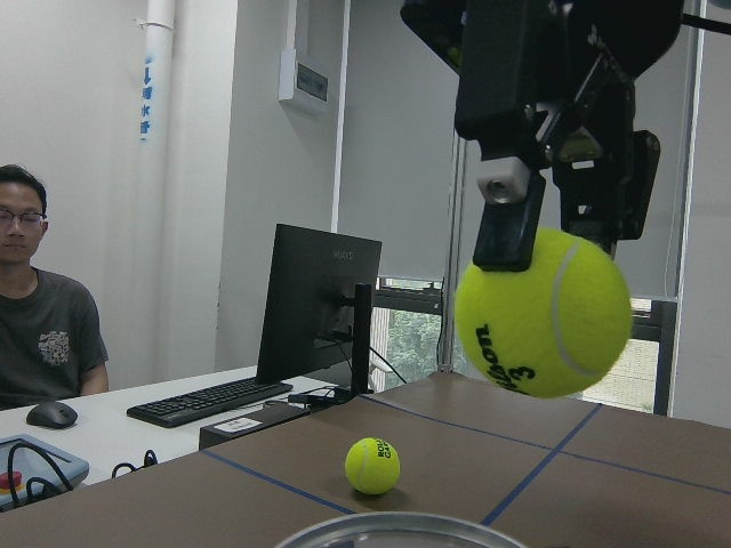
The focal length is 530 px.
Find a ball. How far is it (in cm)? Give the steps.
Position in the image: (544, 330)
Opposite edges: (469, 357), (622, 277)
Apparent size = sqrt((622 - 469)^2 + (357 - 277)^2) = 173 px
True size: about 6.9 cm
Distance = focal length * true size / apparent size = 530 * 6.9 / 173 = 21.1 cm
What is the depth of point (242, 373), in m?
1.667
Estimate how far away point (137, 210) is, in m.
2.422
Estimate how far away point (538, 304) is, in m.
0.203
